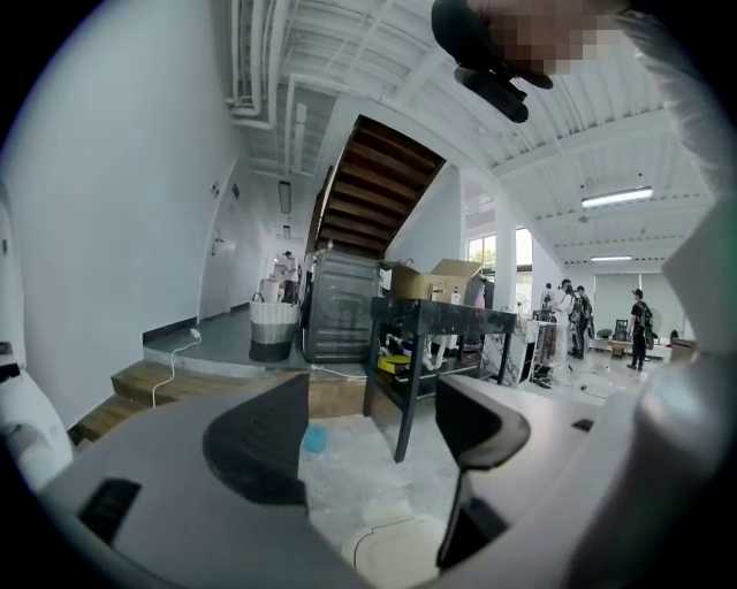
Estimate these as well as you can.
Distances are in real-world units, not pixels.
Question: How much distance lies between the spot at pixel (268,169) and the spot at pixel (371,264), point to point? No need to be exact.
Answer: 2.4 m

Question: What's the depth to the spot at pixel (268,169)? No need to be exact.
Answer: 2.1 m

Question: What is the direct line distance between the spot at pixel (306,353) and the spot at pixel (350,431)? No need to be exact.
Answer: 0.6 m

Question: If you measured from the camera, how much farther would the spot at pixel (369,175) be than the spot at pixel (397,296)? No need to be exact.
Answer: 0.4 m

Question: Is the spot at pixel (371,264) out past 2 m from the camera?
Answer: No

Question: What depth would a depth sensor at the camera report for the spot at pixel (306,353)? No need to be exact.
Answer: 1.2 m

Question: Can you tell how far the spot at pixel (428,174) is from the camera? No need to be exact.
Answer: 2.0 m

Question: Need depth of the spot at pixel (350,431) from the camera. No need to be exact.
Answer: 0.9 m

